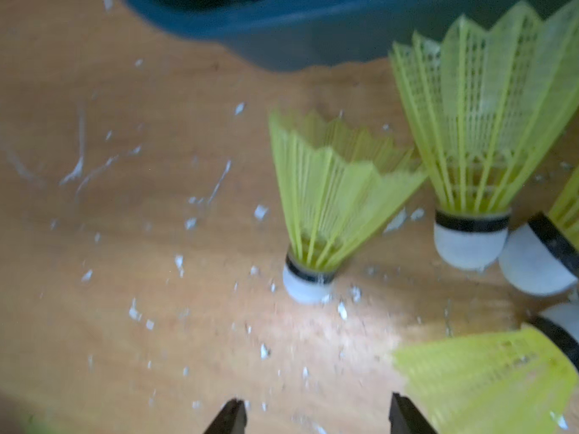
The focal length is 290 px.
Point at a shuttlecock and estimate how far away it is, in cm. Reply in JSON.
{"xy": [493, 89], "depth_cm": 8.6}
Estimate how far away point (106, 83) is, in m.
0.18
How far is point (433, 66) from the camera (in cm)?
9.3
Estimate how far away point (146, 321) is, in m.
0.20
